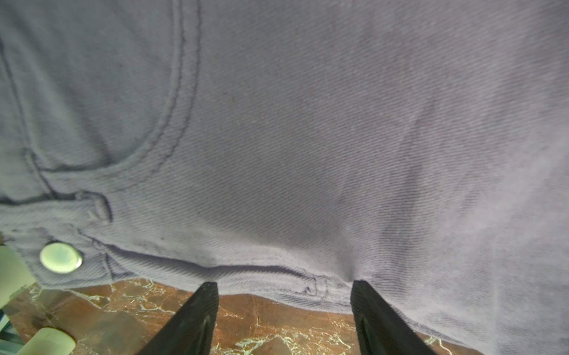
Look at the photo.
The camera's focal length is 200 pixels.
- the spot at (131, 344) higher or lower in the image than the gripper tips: Lower
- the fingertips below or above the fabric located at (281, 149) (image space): Below
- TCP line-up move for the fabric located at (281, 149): Left by 0.001 m / up by 0.055 m
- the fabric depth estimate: 0.098 m
